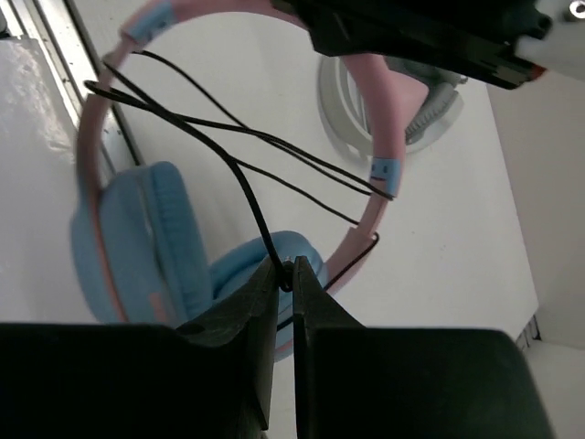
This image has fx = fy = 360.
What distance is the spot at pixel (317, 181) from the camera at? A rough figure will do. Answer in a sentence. Measured from the camera, the spot at pixel (317, 181) is 46 centimeters away.
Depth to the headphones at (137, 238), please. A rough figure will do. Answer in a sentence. From where the picture was taken, the headphones at (137, 238) are about 16 centimeters away.
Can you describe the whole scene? Pink headphones with light blue ear cushions rest on a pale, whitish surface, with thin black cords stretched across the headband. Dark gripper parts come in from the bottom and the top right. A round, pale object with grey parts sits behind the headband, and a metallic strip runs along the left side.
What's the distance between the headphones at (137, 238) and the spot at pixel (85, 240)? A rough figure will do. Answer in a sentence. Measured in 3D, the distance from the headphones at (137, 238) to the spot at pixel (85, 240) is 3 centimeters.
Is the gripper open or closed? It looks closed, with the fingers together
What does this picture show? A dark gripper reaches toward a pair of pink and blue headphones with black elastic-like cords across the band, on a pale surface.
